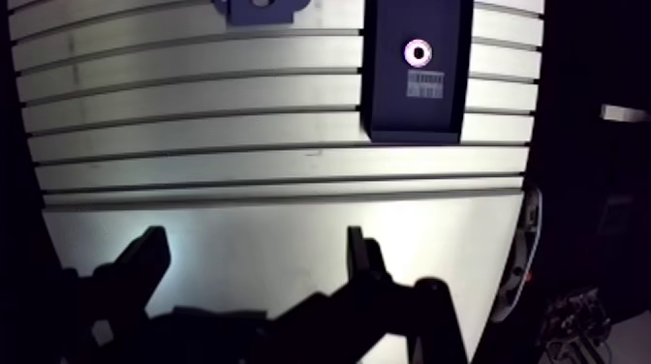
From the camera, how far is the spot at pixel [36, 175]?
approx. 47.8 centimeters
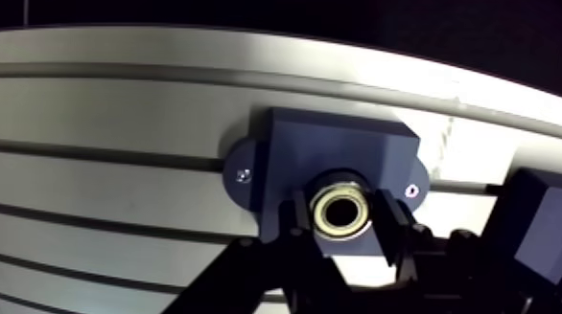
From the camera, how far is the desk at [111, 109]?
approx. 18.5 centimeters
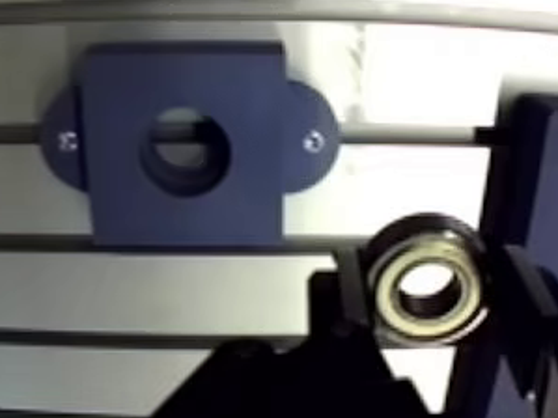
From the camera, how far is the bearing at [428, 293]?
approx. 18.6 centimeters
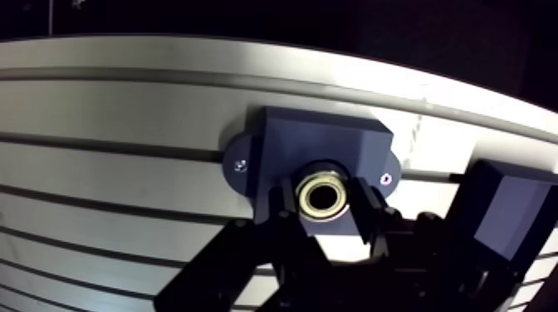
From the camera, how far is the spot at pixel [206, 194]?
approx. 21.5 centimeters
